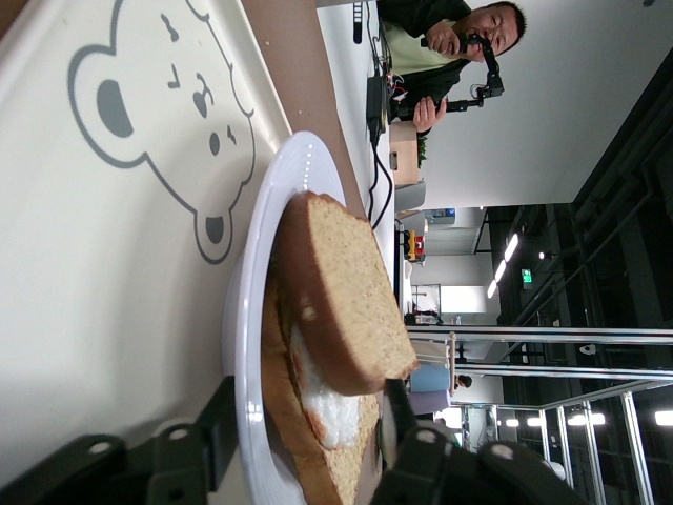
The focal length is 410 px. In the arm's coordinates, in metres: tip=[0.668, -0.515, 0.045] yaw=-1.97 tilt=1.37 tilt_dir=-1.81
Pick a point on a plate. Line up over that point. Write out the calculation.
Plate: at (302, 165)
Where the gripper would land: (205, 405)
Gap right in the picture ≈ 0.035 m
Gap up in the picture ≈ 0.112 m
Picture right, in the arm's axes = (cos(yaw), sin(yaw)) = (cos(-1.97), sin(-1.97)) = (-0.389, -0.921)
Picture up, in the arm's axes = (-sin(yaw), cos(yaw)) = (0.921, -0.389)
Move = gap right × picture right + gap up × picture up = 0.035 × (-0.389, -0.921) + 0.112 × (0.921, -0.389) = (0.090, -0.076) m
Goal = tip + move = (0.668, -0.515) + (0.090, -0.076) = (0.758, -0.591) m
Length of the move = √(0.090² + (-0.076)²) = 0.118 m
Lined up to begin with (within 0.02 m)? 0.118 ≥ 0.02, so no
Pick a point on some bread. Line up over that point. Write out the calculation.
Bread: at (332, 276)
Where the gripper would land: (205, 405)
Gap right in the picture ≈ 0.023 m
Gap up in the picture ≈ 0.054 m
Picture right, in the arm's axes = (cos(yaw), sin(yaw)) = (cos(-1.97), sin(-1.97)) = (-0.389, -0.921)
Picture up, in the arm's axes = (-sin(yaw), cos(yaw)) = (0.921, -0.389)
Move = gap right × picture right + gap up × picture up = 0.023 × (-0.389, -0.921) + 0.054 × (0.921, -0.389) = (0.041, -0.042) m
Goal = tip + move = (0.668, -0.515) + (0.041, -0.042) = (0.709, -0.557) m
Length of the move = √(0.041² + (-0.042)²) = 0.059 m
Lined up to begin with (within 0.02 m)? 0.059 ≥ 0.02, so no
